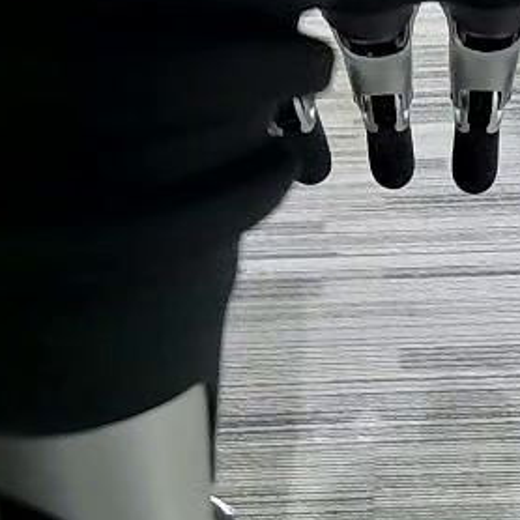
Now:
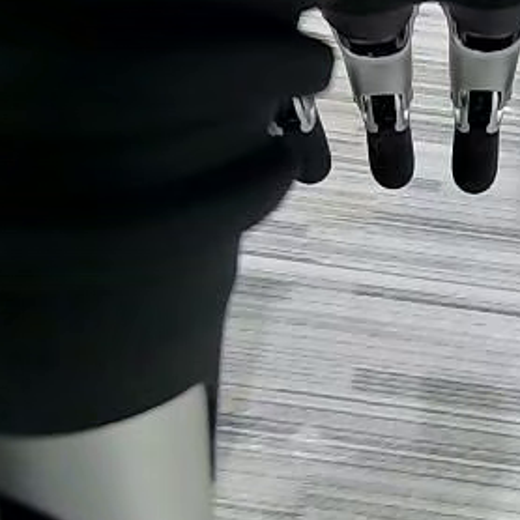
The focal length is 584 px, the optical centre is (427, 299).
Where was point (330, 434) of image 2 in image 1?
[389, 416]
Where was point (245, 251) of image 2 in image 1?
[269, 255]
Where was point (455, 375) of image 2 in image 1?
[498, 339]
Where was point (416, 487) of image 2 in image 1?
[483, 451]
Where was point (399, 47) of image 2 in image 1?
on the gripper
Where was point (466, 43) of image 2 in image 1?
on the gripper
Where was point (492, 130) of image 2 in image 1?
on the gripper
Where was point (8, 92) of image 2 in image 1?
on the gripper
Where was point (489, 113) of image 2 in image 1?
on the gripper
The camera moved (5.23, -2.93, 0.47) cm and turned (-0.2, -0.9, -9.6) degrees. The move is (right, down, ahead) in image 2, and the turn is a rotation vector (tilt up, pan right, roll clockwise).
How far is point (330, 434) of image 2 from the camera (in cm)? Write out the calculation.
In image 1: (389, 416)
Lens distortion: small
Corrected for the turn = (389, 416) rotated by (0.2, 0.9, 9.6) degrees = (379, 407)
Parallax in x = 379 - 330 = 49 px
Pixels from centre = 379 - 427 = -48 px
Depth = (focal length × move right - pixels from centre × move ahead) / parallax = (584 × 5.23 - (-48) × 0.47) / 49 = (3054.32 - (-22.56)) / 49 = 3076.88 / 49 = 62.8 cm
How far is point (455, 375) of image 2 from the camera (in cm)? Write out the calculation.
In image 1: (498, 339)
Lens distortion: small
Corrected for the turn = (498, 339) rotated by (0.2, 0.9, 9.6) degrees = (500, 349)
Parallax in x = 500 - 455 = 45 px
Pixels from centre = 500 - 427 = 73 px
Depth = (focal length × move right - pixels from centre × move ahead) / parallax = (584 × 5.23 - 73 × 0.47) / 45 = (3054.32 - 34.31) / 45 = 3020.01 / 45 = 67.1 cm
